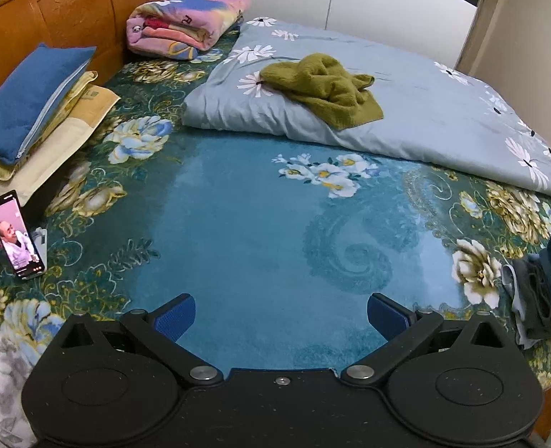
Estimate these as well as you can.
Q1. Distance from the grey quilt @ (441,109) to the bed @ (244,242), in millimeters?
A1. 806 mm

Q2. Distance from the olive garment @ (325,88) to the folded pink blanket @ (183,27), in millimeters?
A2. 719 mm

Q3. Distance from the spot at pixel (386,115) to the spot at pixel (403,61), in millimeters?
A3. 681 mm

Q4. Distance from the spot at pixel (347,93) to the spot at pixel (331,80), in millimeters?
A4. 49 mm

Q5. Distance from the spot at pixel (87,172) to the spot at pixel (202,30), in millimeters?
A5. 731 mm

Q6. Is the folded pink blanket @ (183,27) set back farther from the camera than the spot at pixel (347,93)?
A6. Yes

